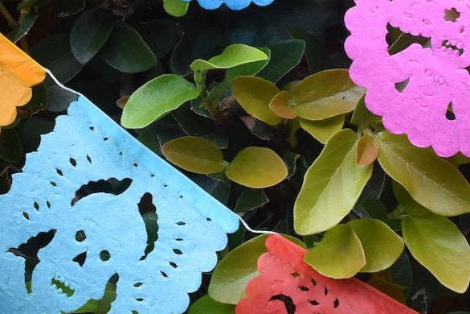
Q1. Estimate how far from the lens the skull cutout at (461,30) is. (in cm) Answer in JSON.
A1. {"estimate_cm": 63.1}

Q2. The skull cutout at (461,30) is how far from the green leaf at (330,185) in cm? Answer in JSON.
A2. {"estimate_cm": 11.4}

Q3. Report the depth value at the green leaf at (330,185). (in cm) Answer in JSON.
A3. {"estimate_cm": 65.6}

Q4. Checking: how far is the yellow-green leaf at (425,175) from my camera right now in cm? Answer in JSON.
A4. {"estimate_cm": 66.4}

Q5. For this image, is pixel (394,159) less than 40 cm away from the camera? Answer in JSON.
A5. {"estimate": false}

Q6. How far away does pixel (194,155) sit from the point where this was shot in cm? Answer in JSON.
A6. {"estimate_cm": 68.1}

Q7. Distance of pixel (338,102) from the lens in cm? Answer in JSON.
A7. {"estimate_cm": 67.9}

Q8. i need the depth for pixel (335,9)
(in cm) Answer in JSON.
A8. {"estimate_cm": 72.1}

